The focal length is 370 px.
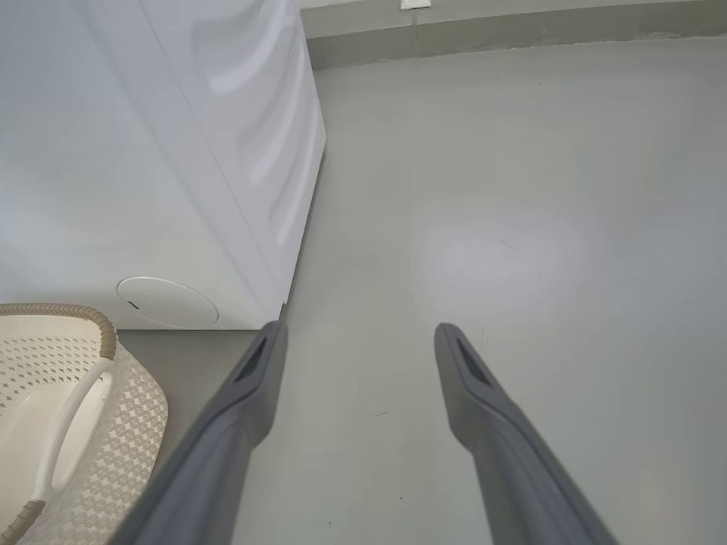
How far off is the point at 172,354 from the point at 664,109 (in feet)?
2.681

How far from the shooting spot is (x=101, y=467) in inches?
11.07

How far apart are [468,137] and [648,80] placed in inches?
13.73

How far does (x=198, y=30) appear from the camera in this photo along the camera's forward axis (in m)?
0.265

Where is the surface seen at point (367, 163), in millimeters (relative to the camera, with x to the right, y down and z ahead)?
(6, -181, 618)

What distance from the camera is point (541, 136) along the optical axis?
0.596 m

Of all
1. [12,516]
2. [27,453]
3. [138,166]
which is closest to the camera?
[138,166]

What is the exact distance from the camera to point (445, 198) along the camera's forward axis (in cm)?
54.0

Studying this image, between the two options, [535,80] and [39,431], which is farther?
[535,80]

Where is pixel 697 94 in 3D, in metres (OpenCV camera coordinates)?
(0.553, -0.296, 0.611)

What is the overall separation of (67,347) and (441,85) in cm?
74.4

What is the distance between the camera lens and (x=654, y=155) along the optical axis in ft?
1.759

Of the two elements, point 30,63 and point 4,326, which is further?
point 4,326

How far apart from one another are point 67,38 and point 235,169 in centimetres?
15.3

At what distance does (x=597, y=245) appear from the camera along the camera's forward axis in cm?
45.4

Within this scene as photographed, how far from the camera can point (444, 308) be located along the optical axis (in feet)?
1.412

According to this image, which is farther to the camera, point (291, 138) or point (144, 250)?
point (291, 138)

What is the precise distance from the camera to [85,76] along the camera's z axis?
0.643 feet

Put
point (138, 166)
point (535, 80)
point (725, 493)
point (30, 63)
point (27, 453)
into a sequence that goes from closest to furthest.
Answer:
point (30, 63), point (138, 166), point (725, 493), point (27, 453), point (535, 80)

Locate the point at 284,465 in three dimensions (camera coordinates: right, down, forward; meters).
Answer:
(-0.075, 0.183, 0.350)

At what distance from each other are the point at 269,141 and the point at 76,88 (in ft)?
0.692

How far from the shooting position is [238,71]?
325 millimetres

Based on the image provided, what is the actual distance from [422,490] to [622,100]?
0.684 m
